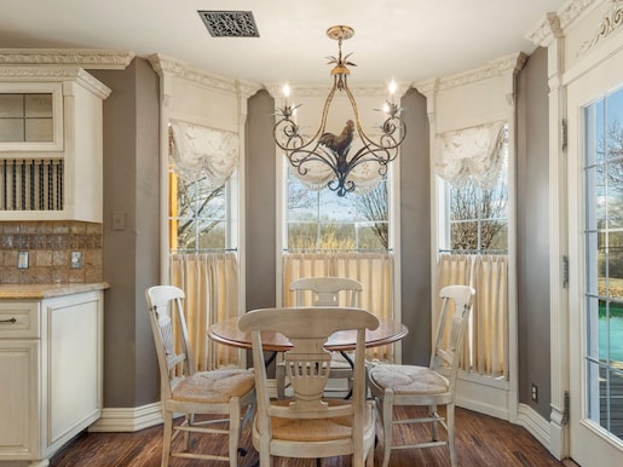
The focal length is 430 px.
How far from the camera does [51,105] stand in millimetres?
2845

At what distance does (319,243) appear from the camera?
12.0 feet

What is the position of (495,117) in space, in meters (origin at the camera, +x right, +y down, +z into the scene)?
(1.36, -0.85, 3.13)

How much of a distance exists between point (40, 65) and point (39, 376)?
2.00 meters

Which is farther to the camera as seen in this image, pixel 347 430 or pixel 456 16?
pixel 456 16

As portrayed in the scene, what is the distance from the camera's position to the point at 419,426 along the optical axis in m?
2.92

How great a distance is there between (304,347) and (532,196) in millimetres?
2008

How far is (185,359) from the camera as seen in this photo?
9.35ft

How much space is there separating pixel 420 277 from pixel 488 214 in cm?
72

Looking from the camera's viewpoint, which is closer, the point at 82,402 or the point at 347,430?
the point at 347,430

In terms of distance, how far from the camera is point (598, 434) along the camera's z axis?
210cm

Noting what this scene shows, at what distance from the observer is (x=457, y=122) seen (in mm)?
3331

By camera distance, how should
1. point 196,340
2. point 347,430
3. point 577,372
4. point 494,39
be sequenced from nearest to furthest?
point 347,430
point 577,372
point 494,39
point 196,340

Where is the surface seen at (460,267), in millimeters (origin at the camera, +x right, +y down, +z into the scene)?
(1152, 267, 3277)

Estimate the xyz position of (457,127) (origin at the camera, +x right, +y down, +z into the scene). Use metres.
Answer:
(1.14, -0.82, 3.32)

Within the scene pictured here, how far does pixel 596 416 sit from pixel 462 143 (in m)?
2.03

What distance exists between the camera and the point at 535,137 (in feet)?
9.22

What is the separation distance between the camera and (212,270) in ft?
11.3

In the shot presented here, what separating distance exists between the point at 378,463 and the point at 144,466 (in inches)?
52.3

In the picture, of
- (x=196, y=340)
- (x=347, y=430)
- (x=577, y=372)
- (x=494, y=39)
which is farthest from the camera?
(x=196, y=340)

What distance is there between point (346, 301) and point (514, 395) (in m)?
1.39

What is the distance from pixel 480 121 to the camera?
3.20m

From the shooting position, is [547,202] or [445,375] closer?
[547,202]
